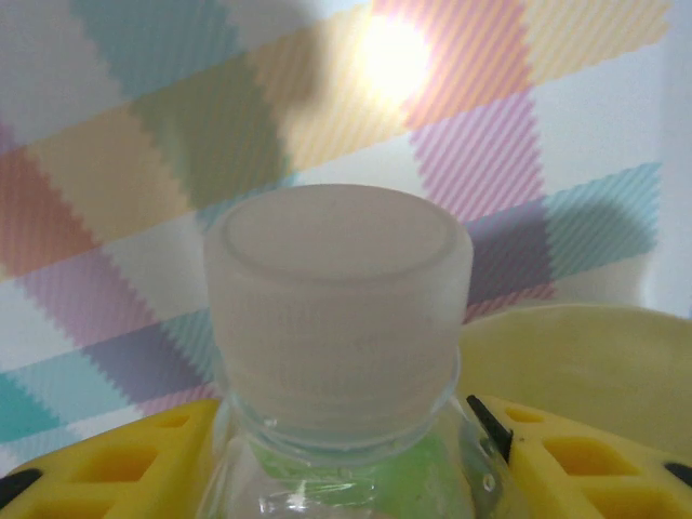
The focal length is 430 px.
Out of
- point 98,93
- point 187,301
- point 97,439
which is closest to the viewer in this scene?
point 97,439

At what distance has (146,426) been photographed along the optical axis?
0.253ft

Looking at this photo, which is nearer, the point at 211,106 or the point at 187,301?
the point at 211,106

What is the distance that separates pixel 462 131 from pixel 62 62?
0.27m

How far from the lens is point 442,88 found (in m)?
0.29

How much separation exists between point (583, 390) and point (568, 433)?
0.942 ft

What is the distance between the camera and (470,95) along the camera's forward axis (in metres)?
0.29

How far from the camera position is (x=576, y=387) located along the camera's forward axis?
313mm

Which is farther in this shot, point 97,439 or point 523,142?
point 523,142

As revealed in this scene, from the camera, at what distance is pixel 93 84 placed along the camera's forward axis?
0.924 feet

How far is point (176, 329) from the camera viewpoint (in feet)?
1.29

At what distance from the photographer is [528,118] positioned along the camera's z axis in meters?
0.30

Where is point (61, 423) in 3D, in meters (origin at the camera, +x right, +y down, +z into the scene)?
(-0.305, 0.177, 0.458)

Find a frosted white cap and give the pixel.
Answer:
[341,292]

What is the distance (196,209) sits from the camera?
13.03 inches

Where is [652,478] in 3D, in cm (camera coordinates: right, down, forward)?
(4.6, 3.2, 6.2)

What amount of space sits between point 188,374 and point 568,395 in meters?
0.34

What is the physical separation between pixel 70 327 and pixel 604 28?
19.13 inches
